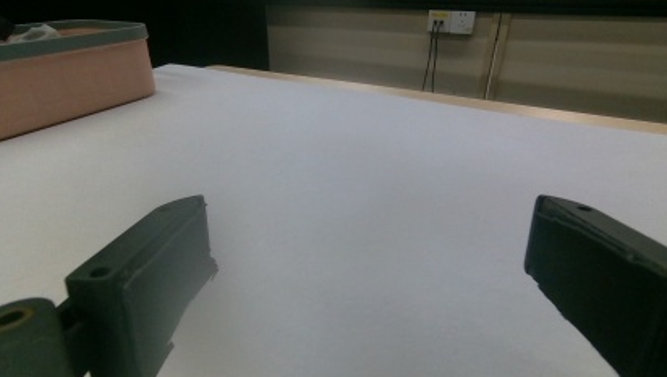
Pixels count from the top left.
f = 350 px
What's the depth to the wall socket near (452, 21) in centimetres? Tell me briefly. -> 133.9 cm.
In this photo, does the spot at pixel (311, 175) lie less than 50 cm from the point the shot was taken from? -> yep
The spot at pixel (232, 8) — depth in centimetres? Answer in a sentence. -> I'd say 136.9 cm.
